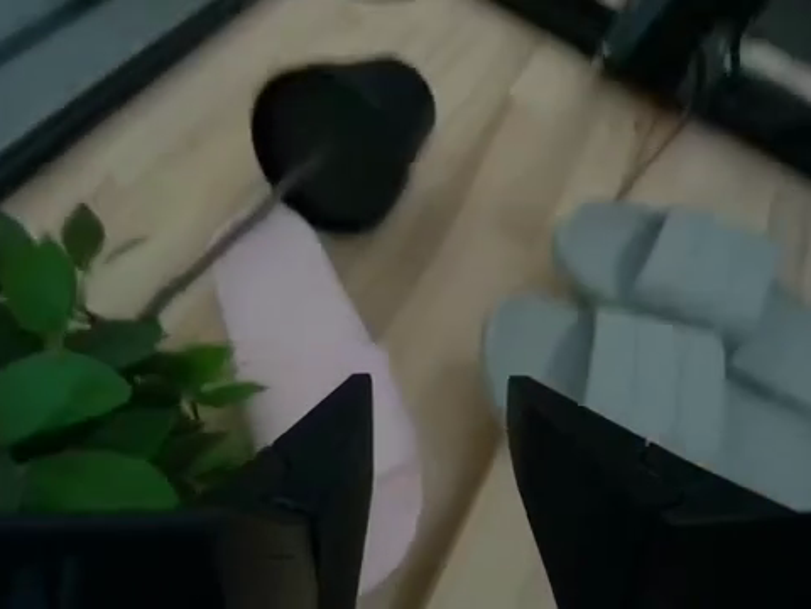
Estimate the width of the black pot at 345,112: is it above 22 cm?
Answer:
no
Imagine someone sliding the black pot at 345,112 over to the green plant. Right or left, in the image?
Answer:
left
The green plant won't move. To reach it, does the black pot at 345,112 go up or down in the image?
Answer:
down
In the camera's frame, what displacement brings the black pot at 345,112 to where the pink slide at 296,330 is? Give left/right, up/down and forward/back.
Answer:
3.2 cm to the left; 14.0 cm down; 0.6 cm forward
